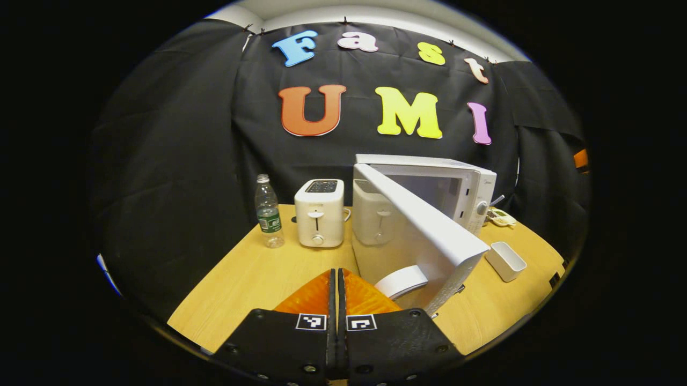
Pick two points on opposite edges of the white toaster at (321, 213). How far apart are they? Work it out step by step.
Actual size ~ 12.0 cm
Edges: (296, 213), (342, 213)
Size in pixels = 342 - 296 = 46 px
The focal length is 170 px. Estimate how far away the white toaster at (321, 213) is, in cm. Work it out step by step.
Distance from the camera = focal length * actual size / size in pixels = 170 * 12.0 / 46 = 44.3 cm
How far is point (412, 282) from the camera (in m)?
0.10
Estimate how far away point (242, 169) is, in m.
0.75
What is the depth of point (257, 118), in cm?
68.3
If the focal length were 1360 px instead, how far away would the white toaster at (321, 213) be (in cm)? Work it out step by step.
Distance from the camera = focal length * actual size / size in pixels = 1360 * 12.0 / 46 = 354.8 cm
